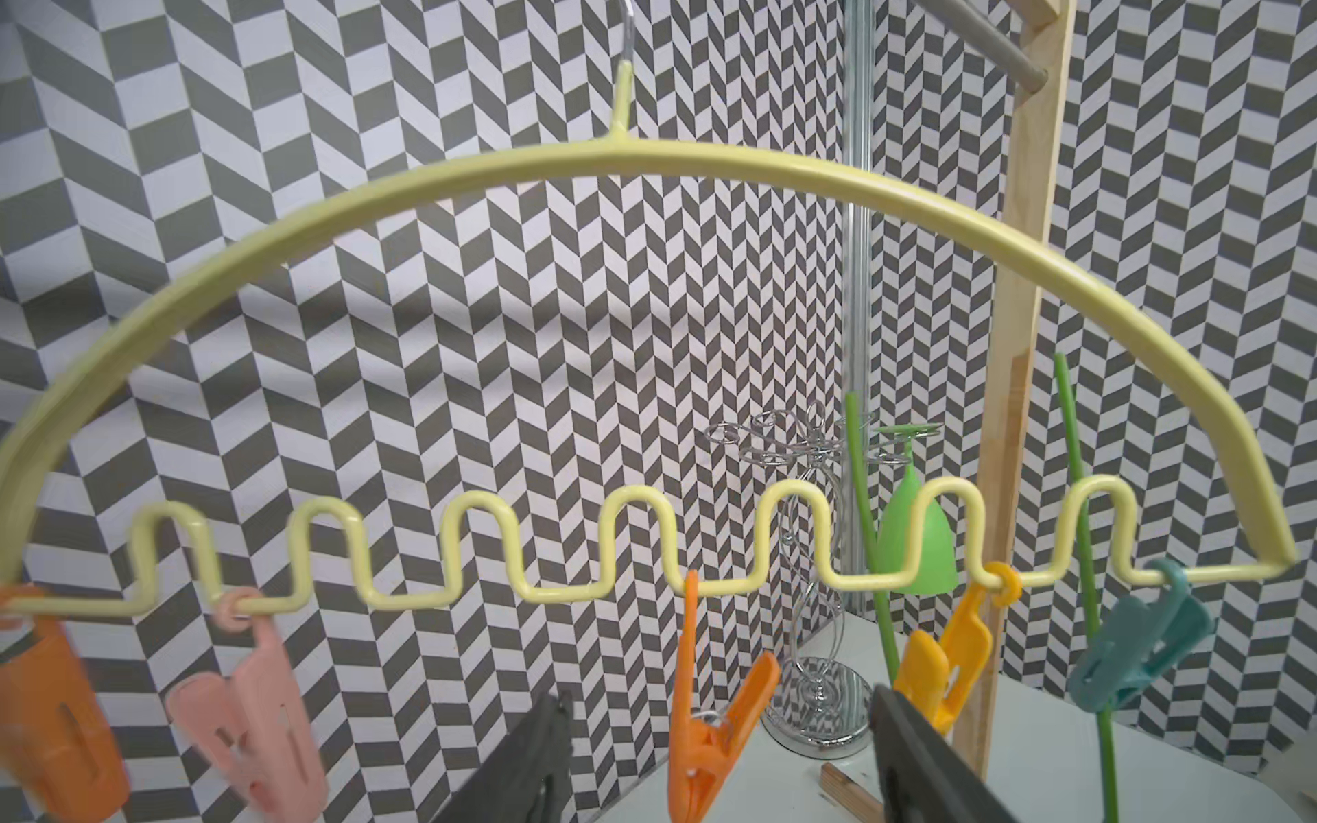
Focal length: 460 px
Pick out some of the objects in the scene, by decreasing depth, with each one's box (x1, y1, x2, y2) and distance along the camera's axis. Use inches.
1. chrome metal stand: [707, 405, 871, 759]; 21.1 in
2. wooden frame: [952, 0, 1076, 778]; 9.6 in
3. pink clothespin: [165, 588, 328, 823]; 4.3 in

